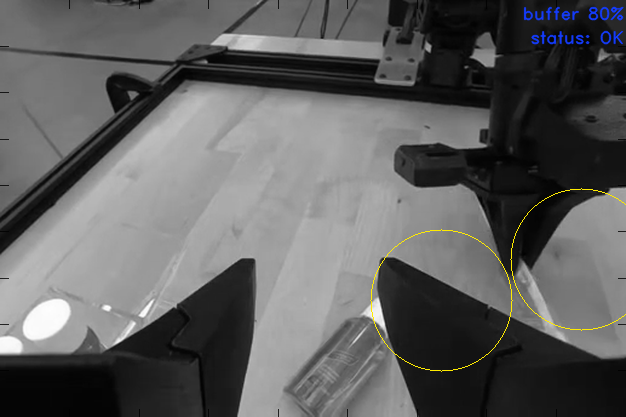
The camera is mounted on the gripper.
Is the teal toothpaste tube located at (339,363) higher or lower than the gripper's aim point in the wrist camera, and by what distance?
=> Shift 4.6 inches down to line up.
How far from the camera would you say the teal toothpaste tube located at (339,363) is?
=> It's roughly 9.3 inches from the lens.
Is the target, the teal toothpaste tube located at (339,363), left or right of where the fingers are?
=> That's right.
